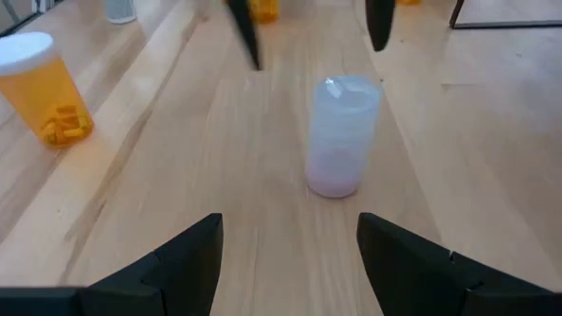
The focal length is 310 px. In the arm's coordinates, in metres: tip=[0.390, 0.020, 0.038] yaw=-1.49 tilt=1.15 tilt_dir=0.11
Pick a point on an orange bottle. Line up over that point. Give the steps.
Orange bottle: at (37, 90)
Where the gripper would land: (290, 287)
Gap right in the picture ~ -0.149 m
Gap up in the picture ~ 0.105 m
Picture right, in the arm's axes = (cos(yaw), sin(yaw)) = (cos(-1.49), sin(-1.49)) = (0.081, -0.997)
Picture up, in the arm's axes = (-sin(yaw), cos(yaw)) = (0.997, 0.081)
Move = gap right * picture right + gap up * picture up = -0.149 * (0.081, -0.997) + 0.105 * (0.997, 0.081) = (0.093, 0.157) m
Goal = tip + move = (0.390, 0.020) + (0.093, 0.157) = (0.483, 0.177) m
Distance to move = sqrt(0.093**2 + 0.157**2) = 0.182 m
Lined up to begin with (within 0.02 m)? 0.182 >= 0.02, so no
